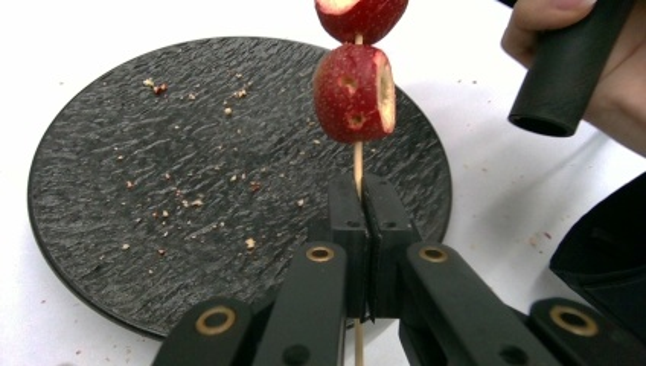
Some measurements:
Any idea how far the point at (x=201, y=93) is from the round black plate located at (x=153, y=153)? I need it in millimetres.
55 mm.
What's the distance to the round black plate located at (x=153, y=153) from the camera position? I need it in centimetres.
17.6 cm.
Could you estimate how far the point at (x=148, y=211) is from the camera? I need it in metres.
0.153 m.
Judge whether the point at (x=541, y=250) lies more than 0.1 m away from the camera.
Yes.
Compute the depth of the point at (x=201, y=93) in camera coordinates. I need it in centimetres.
21.0 cm.
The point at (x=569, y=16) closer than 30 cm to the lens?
Yes.
